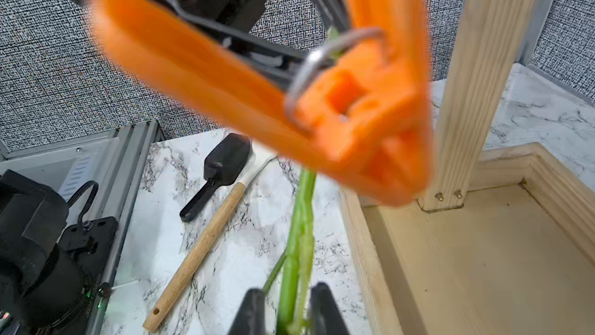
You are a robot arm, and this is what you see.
To center on the black scoop at (223, 171), the arm must translate left.
The approach depth from the fingertips to the black scoop at (223, 171) is about 307 millimetres.
